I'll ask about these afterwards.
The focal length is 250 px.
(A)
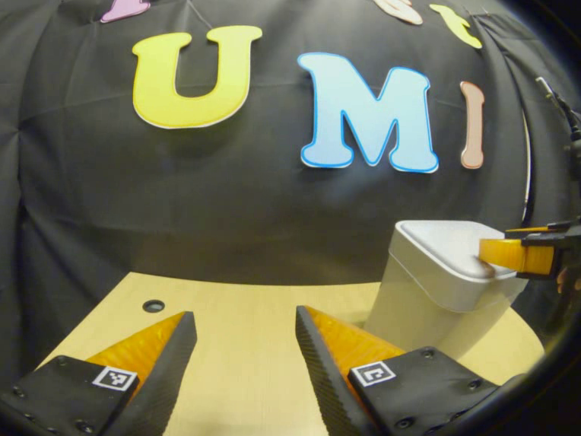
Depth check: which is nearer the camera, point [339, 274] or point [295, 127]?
point [295, 127]
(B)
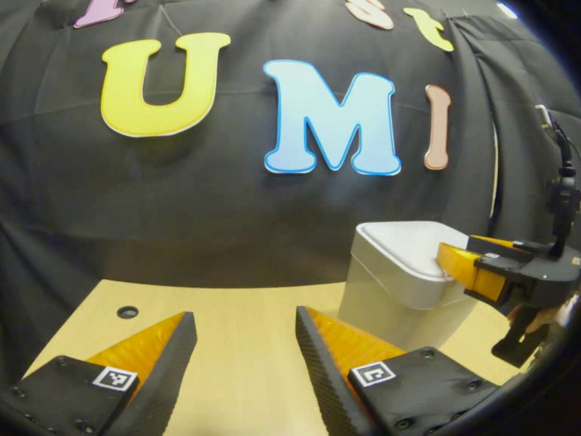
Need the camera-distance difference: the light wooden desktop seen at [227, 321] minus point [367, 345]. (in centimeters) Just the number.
38.6
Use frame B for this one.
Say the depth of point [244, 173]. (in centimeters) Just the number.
52.9
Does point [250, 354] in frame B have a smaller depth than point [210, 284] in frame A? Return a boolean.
True
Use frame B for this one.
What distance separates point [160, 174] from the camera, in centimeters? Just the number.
47.8
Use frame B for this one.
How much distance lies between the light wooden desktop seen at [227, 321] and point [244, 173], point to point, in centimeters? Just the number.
38.9
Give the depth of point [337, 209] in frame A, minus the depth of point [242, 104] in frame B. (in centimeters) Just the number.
8.3
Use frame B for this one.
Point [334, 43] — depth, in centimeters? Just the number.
49.9
